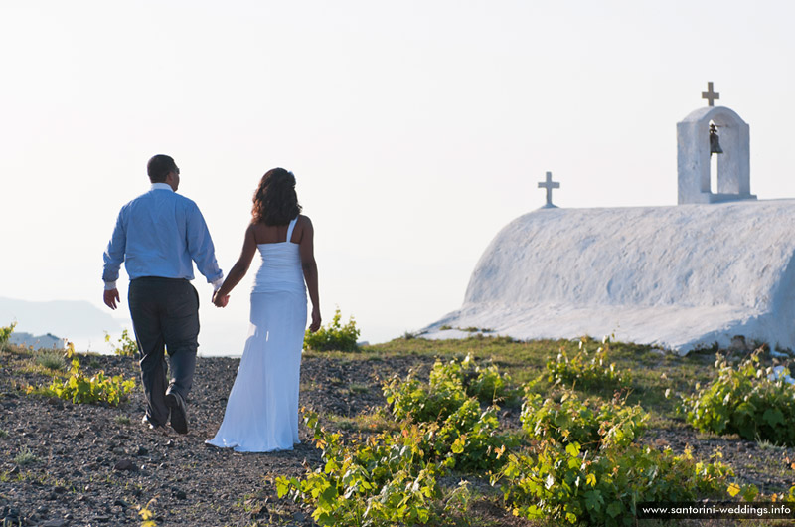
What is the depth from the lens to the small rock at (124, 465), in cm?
1062.9
